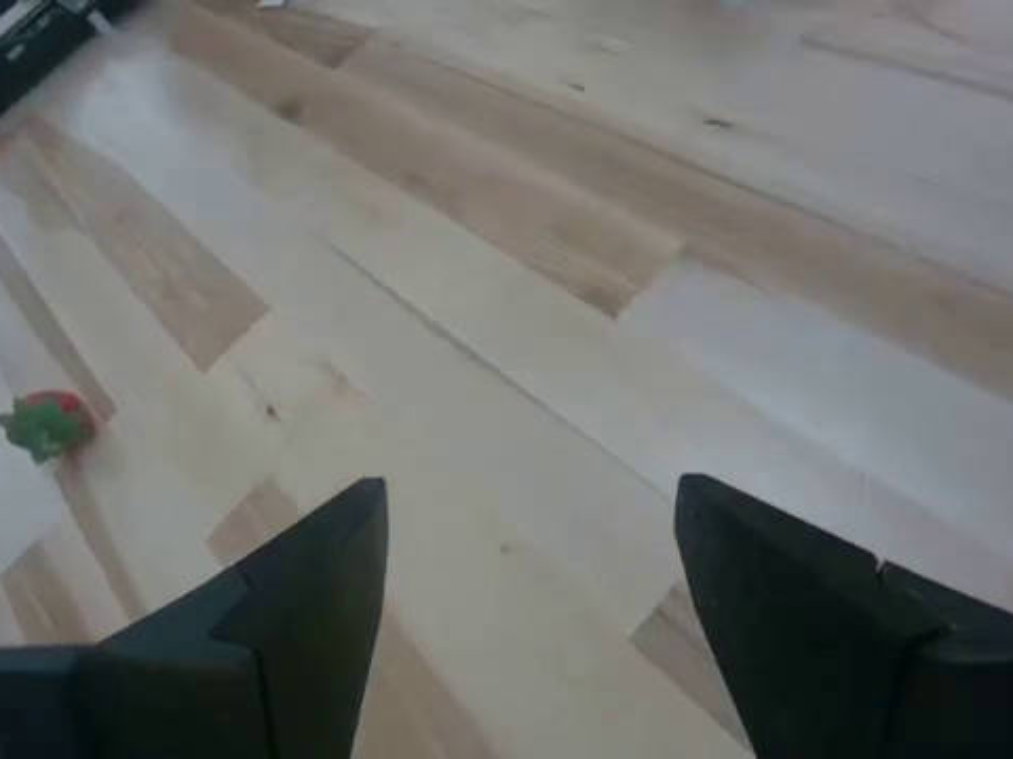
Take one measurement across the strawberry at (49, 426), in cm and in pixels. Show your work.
True span ≈ 3.2 cm
Opposite edges: (32, 393), (63, 453)
Span in the image = √((63 − 32)² + (453 − 393)²) = 68 px
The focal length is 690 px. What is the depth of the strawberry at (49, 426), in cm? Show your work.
Depth = focal length × true span / span in the image = 690 × 3.2 / 68 = 32.5 cm
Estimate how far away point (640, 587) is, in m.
0.22
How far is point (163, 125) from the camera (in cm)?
46.3
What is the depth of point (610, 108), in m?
0.33
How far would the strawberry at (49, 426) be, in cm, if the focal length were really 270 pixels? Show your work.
Depth = focal length × true span / span in the image = 270 × 3.2 / 68 = 12.7 cm
